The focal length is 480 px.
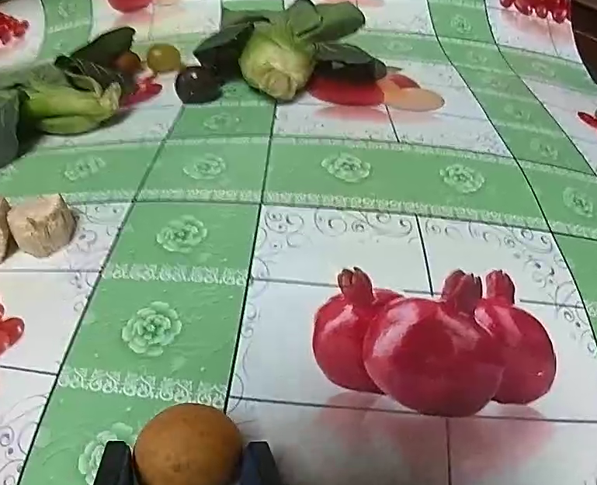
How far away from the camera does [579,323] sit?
0.164m

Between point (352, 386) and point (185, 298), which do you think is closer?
point (352, 386)

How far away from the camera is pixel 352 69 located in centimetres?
29.8

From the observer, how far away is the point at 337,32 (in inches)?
12.71

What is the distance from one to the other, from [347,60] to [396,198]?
0.410ft

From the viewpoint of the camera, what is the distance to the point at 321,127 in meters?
0.265

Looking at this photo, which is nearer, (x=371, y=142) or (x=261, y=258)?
(x=261, y=258)

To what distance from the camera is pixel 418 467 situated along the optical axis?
122mm

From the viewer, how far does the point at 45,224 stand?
0.180m

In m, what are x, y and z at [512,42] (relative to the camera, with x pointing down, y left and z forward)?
(-0.196, -0.213, 0.399)

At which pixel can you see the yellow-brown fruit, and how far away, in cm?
[188, 453], 10.1 cm

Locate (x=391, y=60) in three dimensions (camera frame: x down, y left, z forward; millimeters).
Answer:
(-144, -79, 356)

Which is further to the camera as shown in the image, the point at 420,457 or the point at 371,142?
the point at 371,142

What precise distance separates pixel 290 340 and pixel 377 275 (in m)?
0.045

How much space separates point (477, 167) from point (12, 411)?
23.8cm

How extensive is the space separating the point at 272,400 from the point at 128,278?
0.253 feet

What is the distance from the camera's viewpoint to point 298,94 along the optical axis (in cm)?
30.1

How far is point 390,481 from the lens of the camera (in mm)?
119
